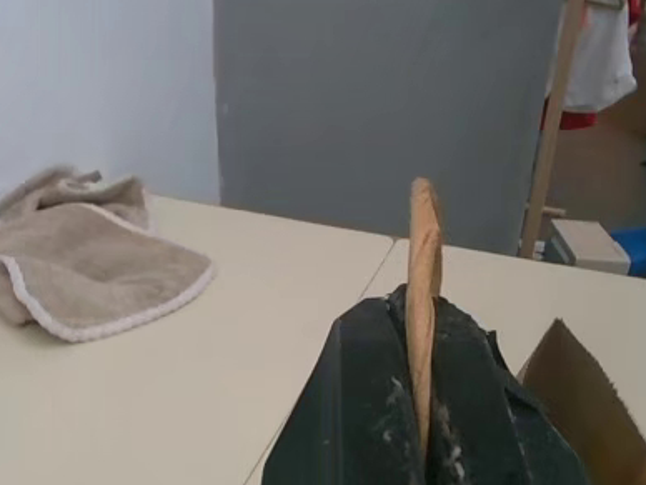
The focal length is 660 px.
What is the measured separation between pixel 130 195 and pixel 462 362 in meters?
0.685

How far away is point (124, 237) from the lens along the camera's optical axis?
0.627 metres

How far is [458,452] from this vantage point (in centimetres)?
6.0

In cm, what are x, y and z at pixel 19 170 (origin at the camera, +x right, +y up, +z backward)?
(-31.0, 7.3, -68.2)

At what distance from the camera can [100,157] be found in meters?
0.788

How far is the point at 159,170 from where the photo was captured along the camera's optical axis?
90.8 cm

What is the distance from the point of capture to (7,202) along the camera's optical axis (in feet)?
2.136

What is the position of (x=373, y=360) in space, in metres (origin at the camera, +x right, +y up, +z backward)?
(0.006, -0.013, -0.071)

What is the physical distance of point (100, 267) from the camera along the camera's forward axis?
0.594m

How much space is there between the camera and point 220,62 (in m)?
0.980

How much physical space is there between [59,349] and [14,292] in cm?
6.3

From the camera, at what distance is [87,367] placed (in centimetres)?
49.4

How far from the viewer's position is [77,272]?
1.893ft

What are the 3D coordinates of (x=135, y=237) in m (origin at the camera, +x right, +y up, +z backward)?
(-0.178, 0.004, -0.632)
